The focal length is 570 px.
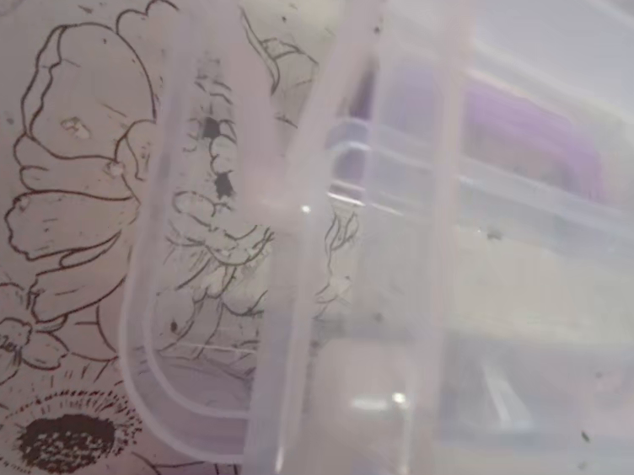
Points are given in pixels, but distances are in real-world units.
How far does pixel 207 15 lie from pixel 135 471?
0.132 metres

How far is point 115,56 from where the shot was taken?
176mm

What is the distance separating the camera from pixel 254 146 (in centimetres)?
19.0

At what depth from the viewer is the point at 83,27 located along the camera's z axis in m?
0.173

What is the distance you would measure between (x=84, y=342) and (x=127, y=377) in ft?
0.049

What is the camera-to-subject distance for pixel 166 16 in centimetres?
18.3

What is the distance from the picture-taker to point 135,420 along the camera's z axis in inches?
6.75

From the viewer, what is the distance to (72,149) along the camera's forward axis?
0.170m

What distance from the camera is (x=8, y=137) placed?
16.5 centimetres

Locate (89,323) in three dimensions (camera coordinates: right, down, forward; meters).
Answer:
(-0.063, 0.023, 0.169)

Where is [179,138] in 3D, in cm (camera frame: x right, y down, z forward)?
(-4.1, -2.8, 18.2)

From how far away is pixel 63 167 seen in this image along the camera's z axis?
0.554 ft

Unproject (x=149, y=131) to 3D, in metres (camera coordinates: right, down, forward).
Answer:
(-0.049, -0.030, 0.179)

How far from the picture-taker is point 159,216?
7.00 inches
